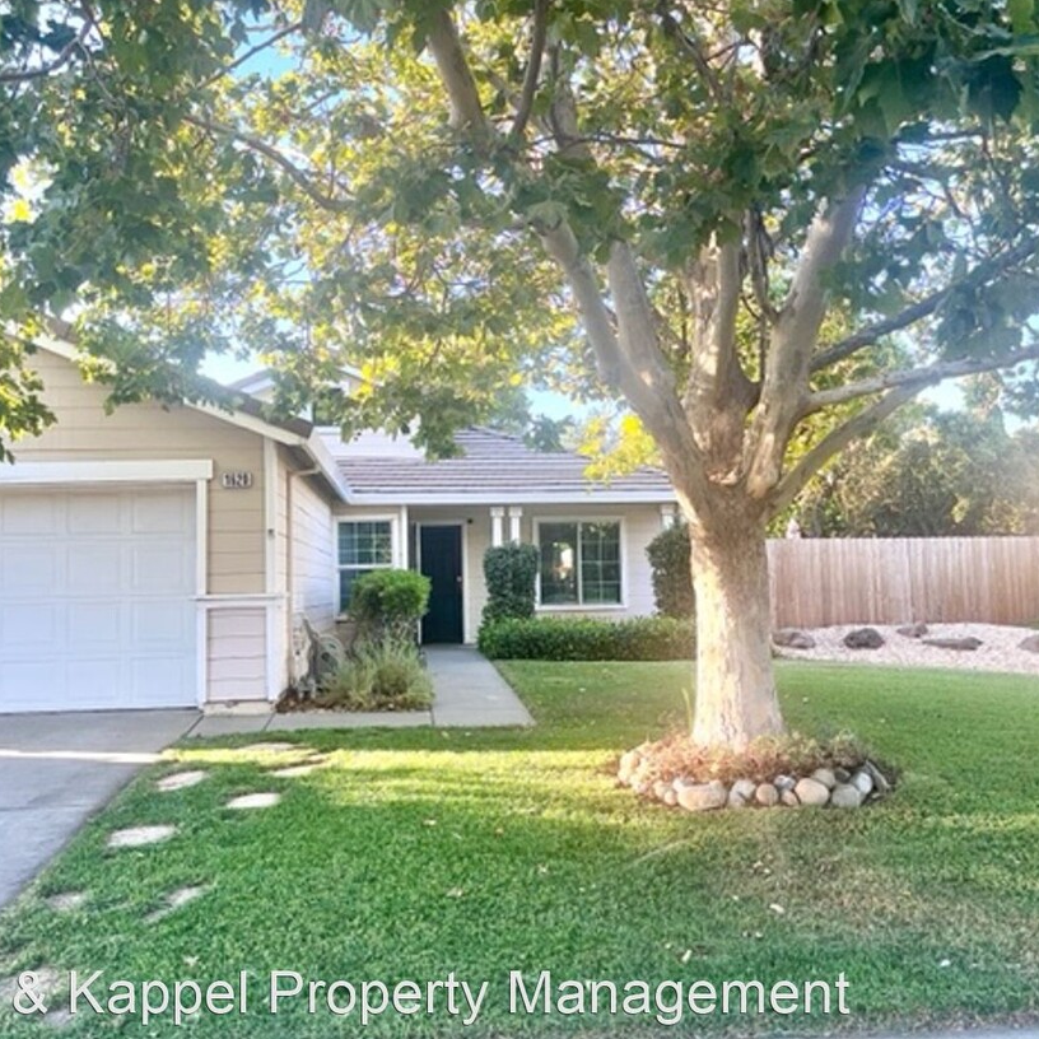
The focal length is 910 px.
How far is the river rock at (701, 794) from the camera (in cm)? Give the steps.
Edges: (676, 800), (728, 794)
Real span ~ 31.4 cm
Span in the image = sqrt((728 - 676)**2 + (800 - 794)**2) = 52 px
Distance = focal length * real span / span in the image = 910 * 31.4 / 52 = 549.5 cm
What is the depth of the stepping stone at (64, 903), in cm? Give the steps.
Edges: (46, 904), (90, 896)
Real span ~ 20.5 cm
Span in the image = sqrt((90 - 46)**2 + (904 - 896)**2) = 45 px
Distance = focal length * real span / span in the image = 910 * 20.5 / 45 = 414.6 cm
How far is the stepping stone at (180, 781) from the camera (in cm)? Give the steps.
Edges: (156, 786), (206, 774)
Real span ~ 35.7 cm
Span in the image = sqrt((206 - 156)**2 + (786 - 774)**2) = 51 px
Distance = focal length * real span / span in the image = 910 * 35.7 / 51 = 637.0 cm
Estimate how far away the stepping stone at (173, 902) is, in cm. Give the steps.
Edges: (145, 921), (207, 886)
Real span ~ 32.2 cm
Span in the image = sqrt((207 - 145)**2 + (921 - 886)**2) = 71 px
Distance = focal length * real span / span in the image = 910 * 32.2 / 71 = 412.7 cm
